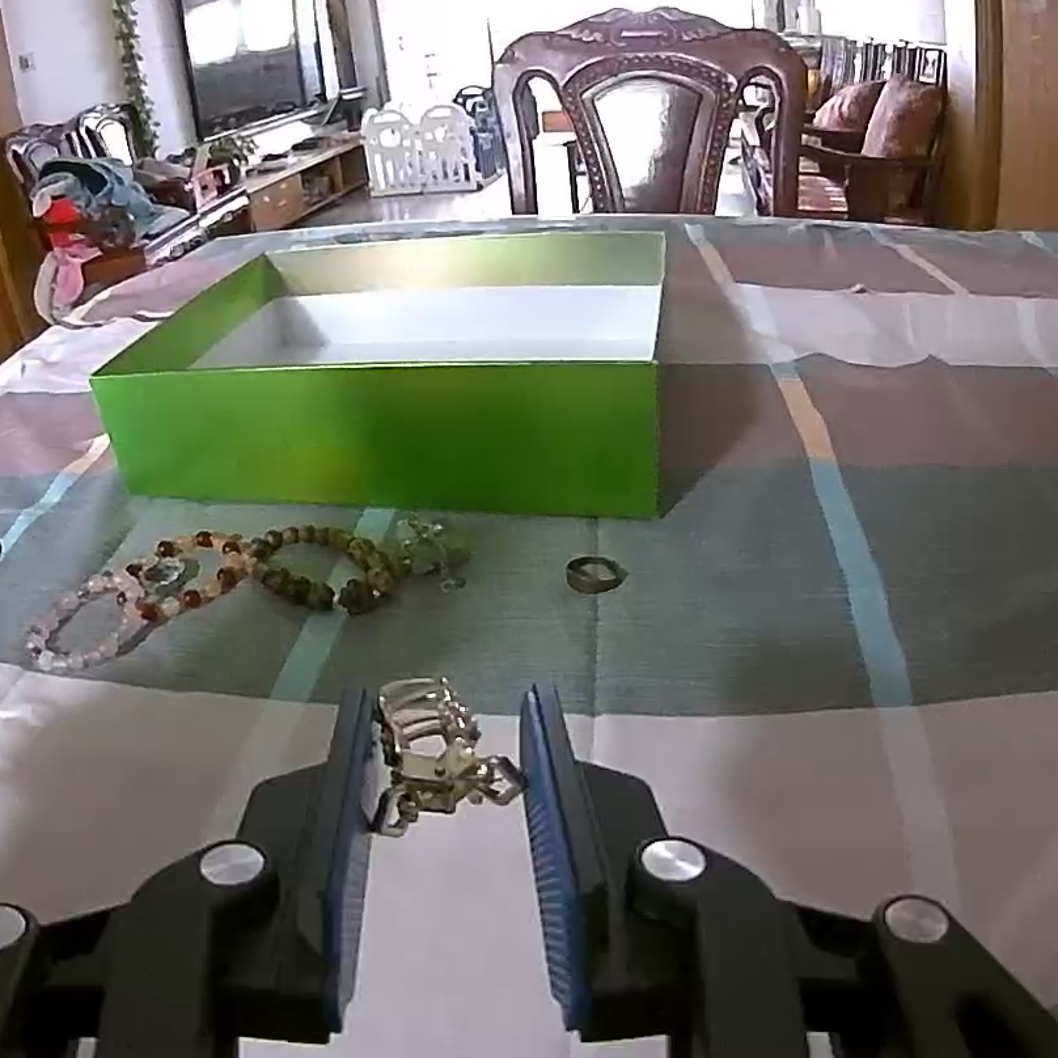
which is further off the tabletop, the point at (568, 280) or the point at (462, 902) The point at (568, 280)
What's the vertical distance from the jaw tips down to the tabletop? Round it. About 10 cm
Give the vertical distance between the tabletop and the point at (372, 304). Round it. About 3 cm
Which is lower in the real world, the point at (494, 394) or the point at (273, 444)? The point at (273, 444)
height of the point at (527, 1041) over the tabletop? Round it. About 0 cm
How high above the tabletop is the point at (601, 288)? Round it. About 4 cm
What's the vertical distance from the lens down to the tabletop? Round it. About 20 cm
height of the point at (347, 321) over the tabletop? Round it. About 2 cm
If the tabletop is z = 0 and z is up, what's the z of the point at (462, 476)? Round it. About 2 cm
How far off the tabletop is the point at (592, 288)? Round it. About 4 cm
